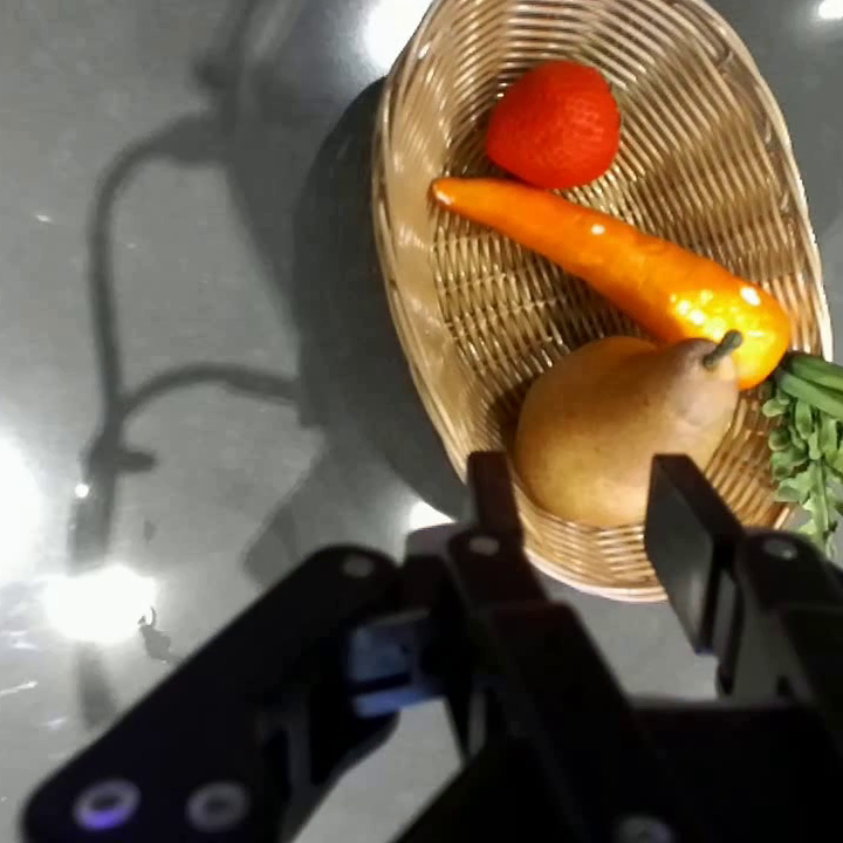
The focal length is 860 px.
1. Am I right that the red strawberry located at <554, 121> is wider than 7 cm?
no
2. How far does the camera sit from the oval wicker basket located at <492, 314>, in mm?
331 mm
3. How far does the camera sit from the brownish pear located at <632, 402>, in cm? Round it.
26 cm
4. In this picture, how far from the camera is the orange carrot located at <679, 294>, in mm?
304 mm
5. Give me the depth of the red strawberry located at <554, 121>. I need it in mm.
293 mm
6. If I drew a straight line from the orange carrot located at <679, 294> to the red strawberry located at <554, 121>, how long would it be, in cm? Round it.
7 cm
